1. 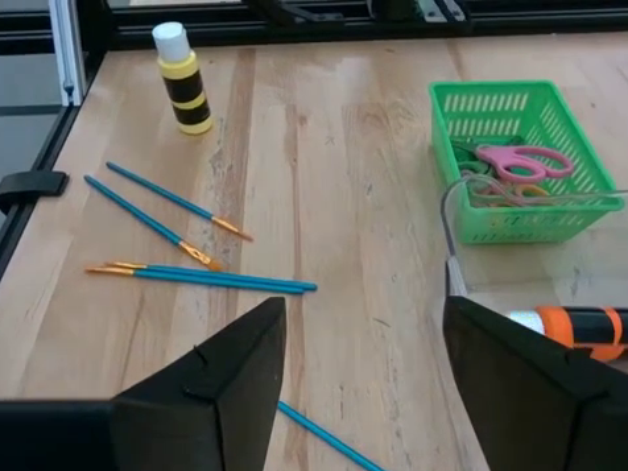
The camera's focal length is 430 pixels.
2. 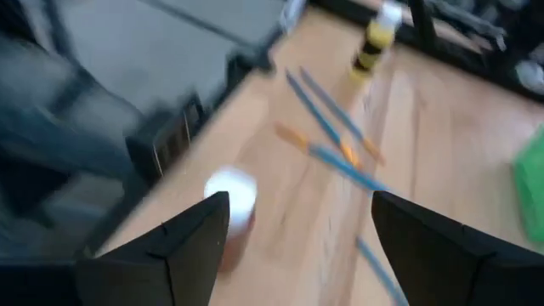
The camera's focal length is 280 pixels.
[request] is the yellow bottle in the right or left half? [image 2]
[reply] Right
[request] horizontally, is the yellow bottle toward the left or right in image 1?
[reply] Left
